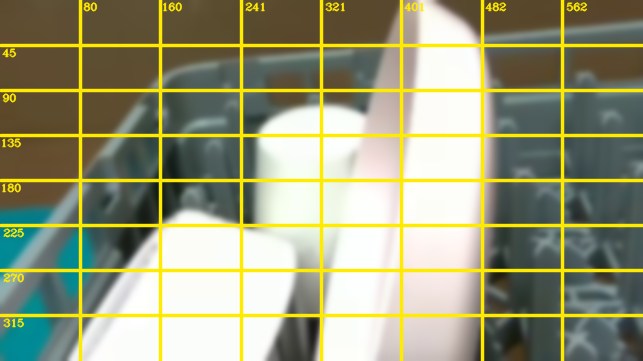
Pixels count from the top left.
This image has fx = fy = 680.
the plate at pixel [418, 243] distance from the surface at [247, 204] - 324 mm
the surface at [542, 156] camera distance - 459 mm
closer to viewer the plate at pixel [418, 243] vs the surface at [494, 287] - The plate at pixel [418, 243]
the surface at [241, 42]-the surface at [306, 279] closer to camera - The surface at [306, 279]
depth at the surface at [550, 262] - 255 mm
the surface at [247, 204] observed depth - 444 mm
